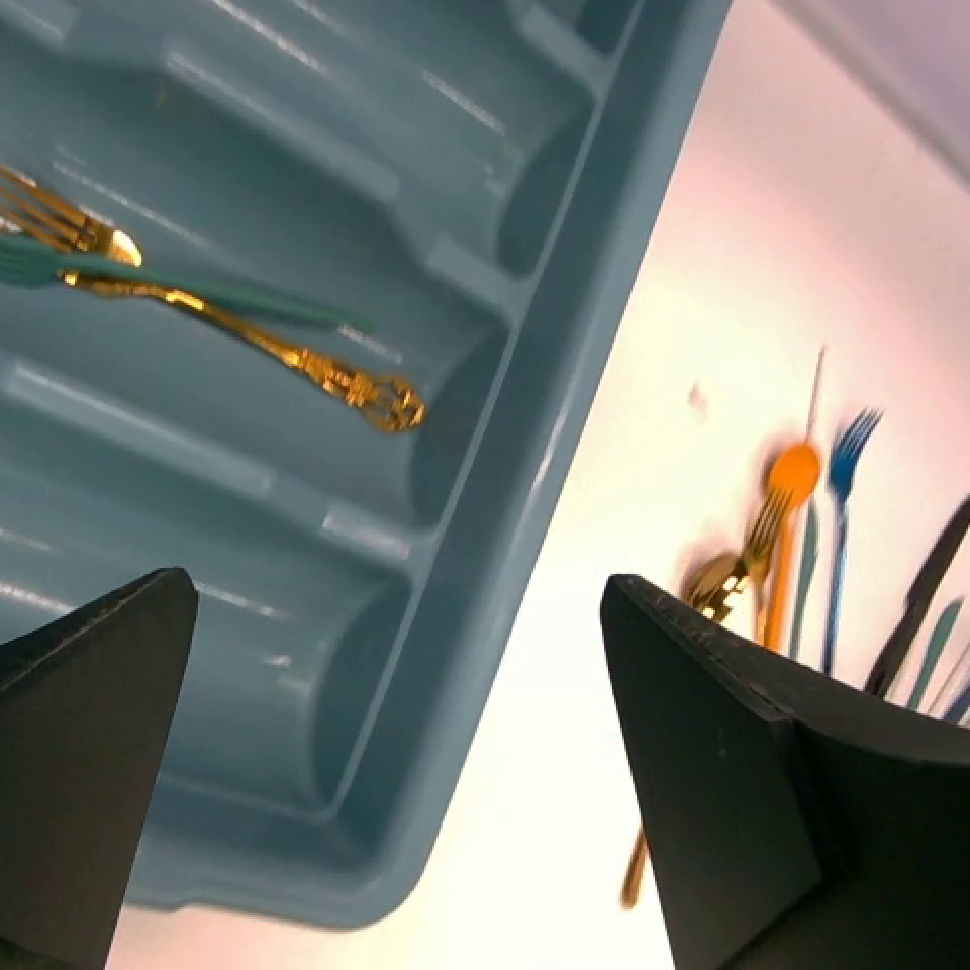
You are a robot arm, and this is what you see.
If the image were flipped left-to-right, on which side of the gold fork located at [11, 197] would the orange spoon located at [795, 473] be, left or right?
a: right b: left
=> b
With zero at the image's left edge, would a horizontal ruler reading at the orange spoon located at [795, 473] exceed one at the gold fork located at [11, 197]?
a: yes b: no
=> a
Would the gold fork located at [11, 197] need a longer hook than the orange spoon located at [795, 473] to pull it in to the camera?
a: no b: yes
=> a
If the camera focused exactly on the orange spoon located at [795, 473], would the gold fork located at [11, 197] be blurred because it lies behind the focus or in front of the focus?
a: behind the focus b: in front of the focus
=> b
If this image loads line by line from the top down, which of the teal utensil located at [19, 261] or the orange spoon located at [795, 473] appears on screen first?
a: the teal utensil b: the orange spoon
=> a
